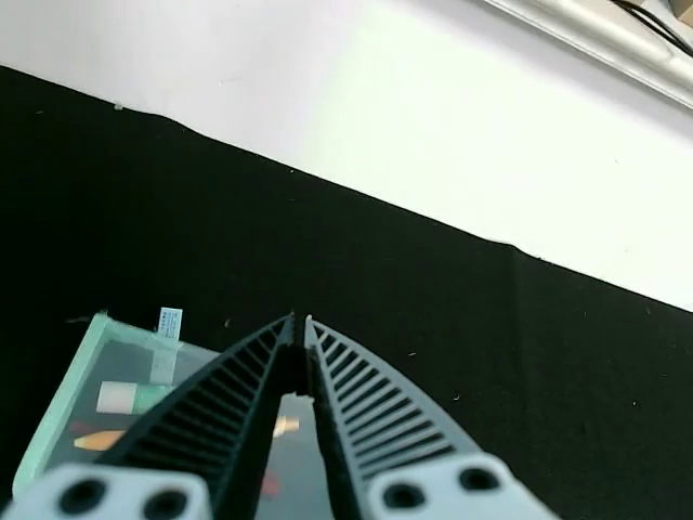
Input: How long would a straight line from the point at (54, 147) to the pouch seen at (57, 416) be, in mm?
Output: 219 mm.
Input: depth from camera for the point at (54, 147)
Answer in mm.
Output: 409 mm.
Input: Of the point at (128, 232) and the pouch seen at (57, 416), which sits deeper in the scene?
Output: The point at (128, 232).
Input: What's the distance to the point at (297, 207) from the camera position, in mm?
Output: 475 mm.
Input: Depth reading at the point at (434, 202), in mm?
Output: 581 mm.
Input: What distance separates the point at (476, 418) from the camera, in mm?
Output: 441 mm.
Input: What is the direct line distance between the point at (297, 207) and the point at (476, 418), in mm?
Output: 254 mm.
